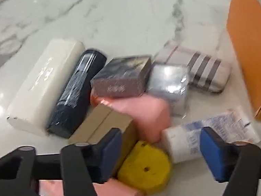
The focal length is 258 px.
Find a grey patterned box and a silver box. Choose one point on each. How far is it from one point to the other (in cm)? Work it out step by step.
Grey patterned box: at (122, 76), depth ≈ 28.7 cm
Silver box: at (169, 83), depth ≈ 30.2 cm
Offset across the image ≈ 5.3 cm
Depth offset = 30.2 - 28.7 = 1.5 cm
Distance = √(offset across the image² + depth offset²) = √(5.3² + 1.5²) = 5.5 cm
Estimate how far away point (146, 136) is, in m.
0.276
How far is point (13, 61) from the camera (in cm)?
39.1
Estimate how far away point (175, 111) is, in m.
0.311
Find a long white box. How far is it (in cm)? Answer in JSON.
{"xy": [45, 83], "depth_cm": 32.0}
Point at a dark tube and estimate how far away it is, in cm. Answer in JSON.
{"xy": [77, 93], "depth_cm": 30.7}
